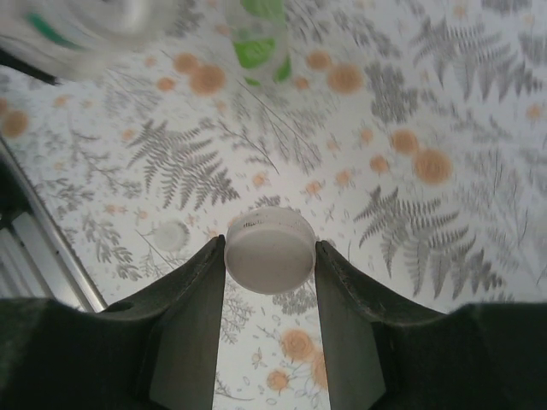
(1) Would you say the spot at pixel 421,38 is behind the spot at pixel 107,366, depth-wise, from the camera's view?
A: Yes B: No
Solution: A
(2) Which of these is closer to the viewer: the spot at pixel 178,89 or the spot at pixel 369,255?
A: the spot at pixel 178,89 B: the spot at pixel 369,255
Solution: B
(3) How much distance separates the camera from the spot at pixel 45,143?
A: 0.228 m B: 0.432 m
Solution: B
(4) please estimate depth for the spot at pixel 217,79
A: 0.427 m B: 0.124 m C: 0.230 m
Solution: A
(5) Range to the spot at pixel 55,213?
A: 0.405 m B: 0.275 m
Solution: A
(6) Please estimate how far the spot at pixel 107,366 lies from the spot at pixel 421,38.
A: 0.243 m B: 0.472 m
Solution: B
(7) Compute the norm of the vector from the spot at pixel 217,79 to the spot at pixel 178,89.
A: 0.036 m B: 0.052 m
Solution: B
